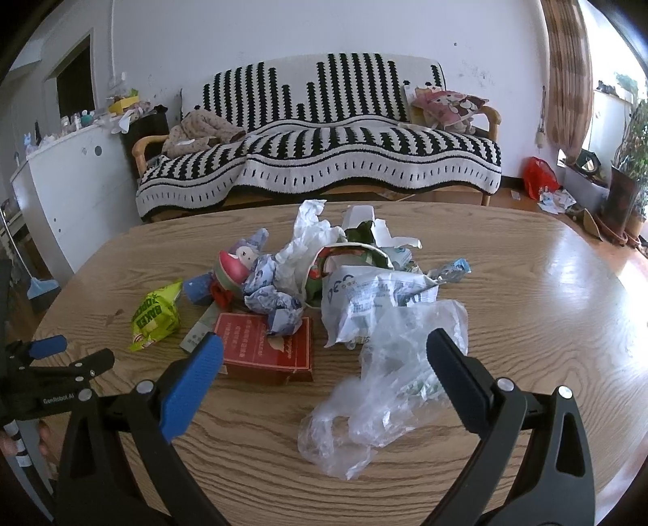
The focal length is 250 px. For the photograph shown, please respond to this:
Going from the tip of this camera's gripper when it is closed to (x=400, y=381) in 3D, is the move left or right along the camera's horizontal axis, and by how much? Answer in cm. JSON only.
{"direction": "right", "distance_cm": 4.5}

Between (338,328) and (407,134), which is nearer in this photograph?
(338,328)

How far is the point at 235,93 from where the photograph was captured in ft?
3.64

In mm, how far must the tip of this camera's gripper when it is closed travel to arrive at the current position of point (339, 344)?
104

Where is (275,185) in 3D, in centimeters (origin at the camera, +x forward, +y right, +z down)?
(85.5, -18.0, -29.0)

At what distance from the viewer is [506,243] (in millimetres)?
325

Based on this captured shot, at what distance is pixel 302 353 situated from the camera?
0.631ft

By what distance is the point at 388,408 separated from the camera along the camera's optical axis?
0.429 feet

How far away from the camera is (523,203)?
1.45m

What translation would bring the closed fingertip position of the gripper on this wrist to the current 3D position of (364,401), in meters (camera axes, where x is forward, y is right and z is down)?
(0.009, 0.023, 0.049)

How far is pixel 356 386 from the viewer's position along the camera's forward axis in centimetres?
15.2

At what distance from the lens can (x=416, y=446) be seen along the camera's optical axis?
0.465ft

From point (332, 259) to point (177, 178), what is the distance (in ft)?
3.07

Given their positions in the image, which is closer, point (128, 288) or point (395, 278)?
point (395, 278)

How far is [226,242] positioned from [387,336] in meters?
0.31

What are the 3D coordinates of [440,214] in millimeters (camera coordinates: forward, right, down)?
(403, 205, -91)

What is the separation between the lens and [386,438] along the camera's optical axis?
4.94 inches

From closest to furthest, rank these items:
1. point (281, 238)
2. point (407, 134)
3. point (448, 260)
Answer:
point (448, 260), point (281, 238), point (407, 134)

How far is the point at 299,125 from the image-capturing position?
1.16 m

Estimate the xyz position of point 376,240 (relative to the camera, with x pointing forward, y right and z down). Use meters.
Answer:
(0.274, 0.058, -0.028)

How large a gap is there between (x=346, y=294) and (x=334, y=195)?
79.9 centimetres

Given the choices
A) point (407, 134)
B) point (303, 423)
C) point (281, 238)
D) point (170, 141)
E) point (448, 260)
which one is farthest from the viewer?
point (170, 141)

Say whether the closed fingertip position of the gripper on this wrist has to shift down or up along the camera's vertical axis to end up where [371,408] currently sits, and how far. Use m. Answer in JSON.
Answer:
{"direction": "down", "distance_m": 0.051}

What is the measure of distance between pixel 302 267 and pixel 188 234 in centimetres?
30.4

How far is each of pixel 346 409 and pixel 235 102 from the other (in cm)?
151.1

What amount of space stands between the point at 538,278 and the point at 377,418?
1.021 feet

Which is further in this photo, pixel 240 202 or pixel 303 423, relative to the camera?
pixel 240 202
